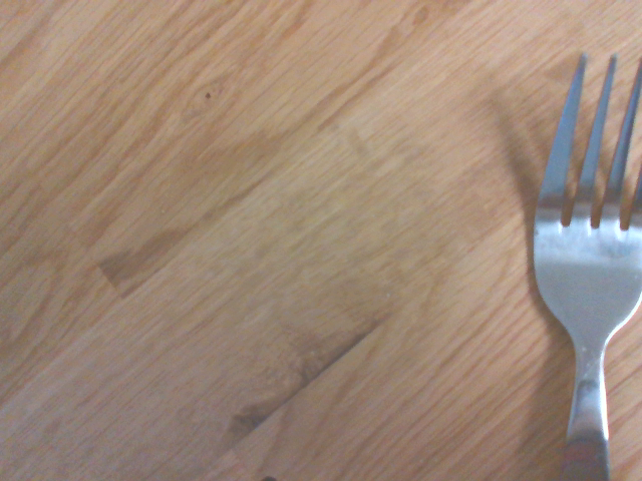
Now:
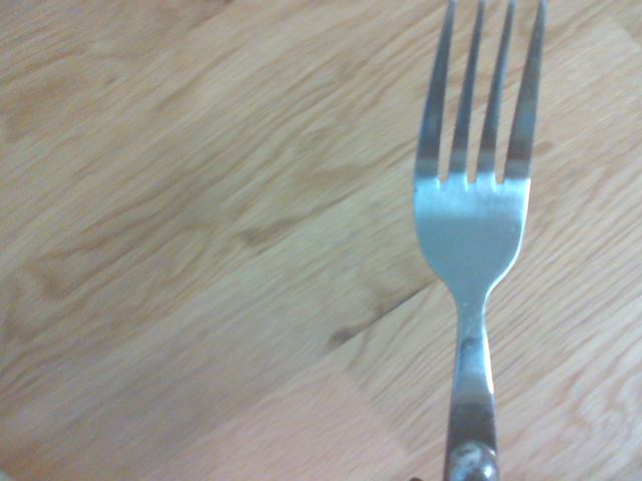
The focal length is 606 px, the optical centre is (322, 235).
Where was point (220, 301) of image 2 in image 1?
[80, 367]
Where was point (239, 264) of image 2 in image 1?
[102, 310]
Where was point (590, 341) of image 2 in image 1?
out of view
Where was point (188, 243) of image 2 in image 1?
[30, 285]
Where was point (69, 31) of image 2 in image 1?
out of view
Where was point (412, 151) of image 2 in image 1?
[347, 105]
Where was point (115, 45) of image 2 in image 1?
out of view
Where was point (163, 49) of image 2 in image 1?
out of view
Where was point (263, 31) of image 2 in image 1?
out of view
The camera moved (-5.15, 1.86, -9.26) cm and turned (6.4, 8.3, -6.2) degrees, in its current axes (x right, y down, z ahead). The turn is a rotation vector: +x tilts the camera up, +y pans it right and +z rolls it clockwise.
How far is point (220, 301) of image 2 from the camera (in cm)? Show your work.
In image 1: (80, 367)
Lens distortion: small
With the camera's turn undone = (80, 367) rotated by (-6.4, -8.3, 6.2) degrees = (-57, 418)
Disparity in x = -57 − 220 = -277 px
Pixels from centre = -57 − 322 = -379 px
Depth = (focal length × move right − pixels from centre × move ahead) / disparity = (606 × (-5.15) − (-379) × (-9.26)) / (-277) = (-3120.9 − 3509.54) / (-277) = -6630.44 / (-277) = 23.9 cm
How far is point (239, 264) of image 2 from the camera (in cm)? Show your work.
In image 1: (102, 310)
Lens distortion: small
With the camera's turn undone = (102, 310) rotated by (-6.4, -8.3, 6.2) degrees = (-21, 356)
Disparity in x = -21 − 239 = -260 px
Pixels from centre = -21 − 322 = -343 px
Depth = (focal length × move right − pixels from centre × move ahead) / disparity = (606 × (-5.15) − (-343) × (-9.26)) / (-260) = (-3120.9 − 3176.18) / (-260) = -6297.08 / (-260) = 24.2 cm
